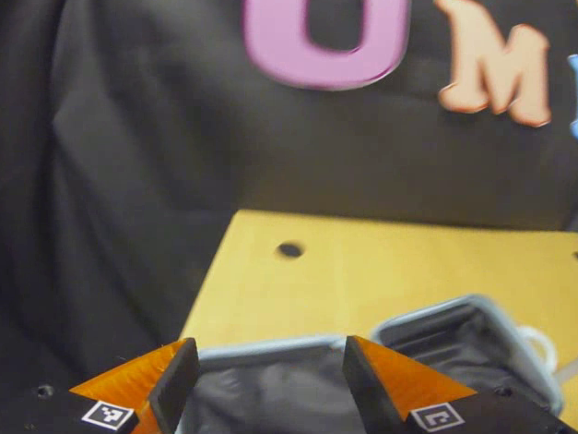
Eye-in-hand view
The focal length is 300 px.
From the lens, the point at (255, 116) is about 530mm away.
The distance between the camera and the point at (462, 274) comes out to 508mm.
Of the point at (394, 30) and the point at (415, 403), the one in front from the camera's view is the point at (415, 403).
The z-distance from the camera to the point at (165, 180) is 631mm.
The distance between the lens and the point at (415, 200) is 614mm.
